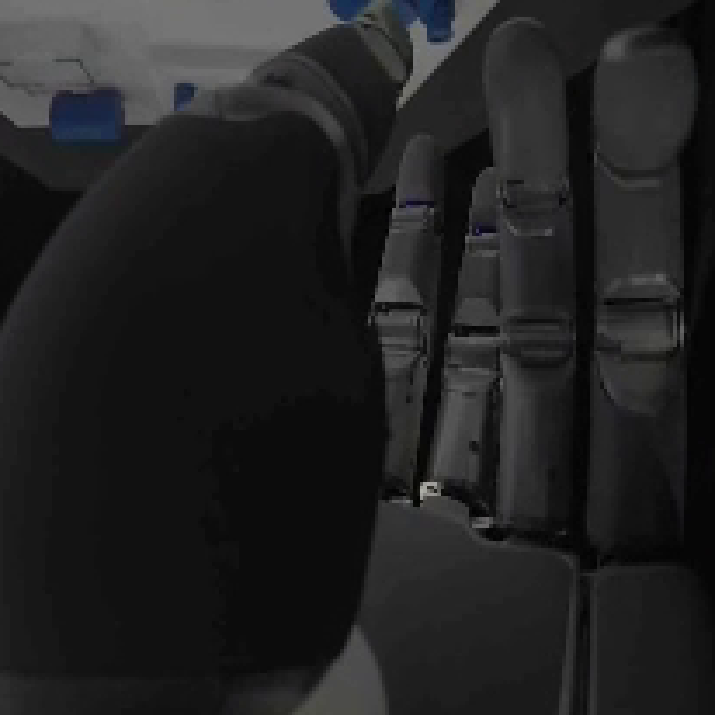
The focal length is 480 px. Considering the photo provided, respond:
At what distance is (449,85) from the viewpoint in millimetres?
302

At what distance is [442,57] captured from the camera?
0.871 ft

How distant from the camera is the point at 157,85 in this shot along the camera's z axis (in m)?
0.295

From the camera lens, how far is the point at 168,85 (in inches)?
11.64

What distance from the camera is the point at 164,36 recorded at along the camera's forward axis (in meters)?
0.236
